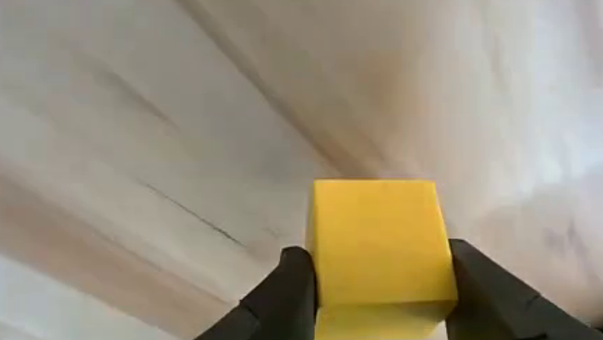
Prompt: Distance of the yellow block at column 379, row 258 from camera < 20 cm? True or false?
Response: True

Prompt: depth from camera for the spot at pixel column 63, row 102
Reply in plain English.
Response: 10.8 cm or so.

Prompt: how much further back is the spot at pixel column 438, row 186 compared to the spot at pixel column 362, row 49
Reply in plain English.
Response: About 3.1 cm.

Prompt: Which object lies further away from the lens, the spot at pixel column 46, row 183 or the spot at pixel column 551, row 35? Reply in plain English.
Response: My answer is the spot at pixel column 46, row 183.

